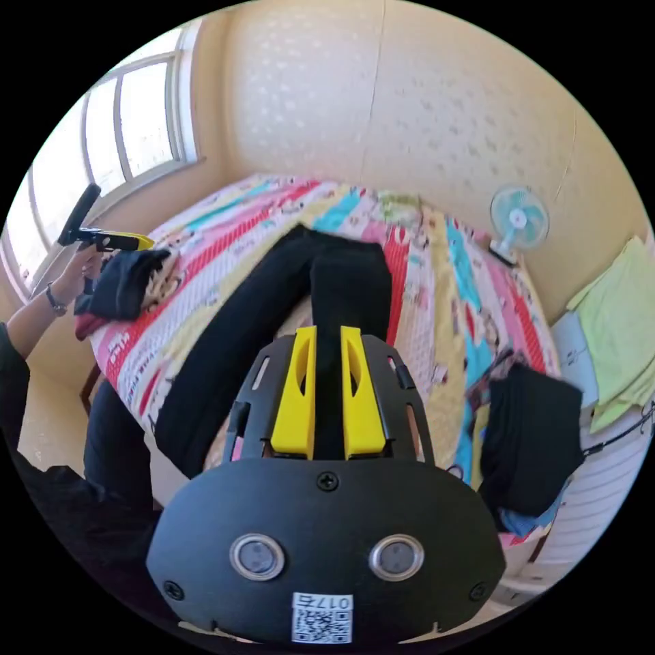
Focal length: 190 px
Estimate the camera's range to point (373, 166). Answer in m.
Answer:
0.957 m.
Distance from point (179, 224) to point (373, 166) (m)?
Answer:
1.233 m.
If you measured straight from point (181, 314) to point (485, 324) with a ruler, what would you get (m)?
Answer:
0.941 m.
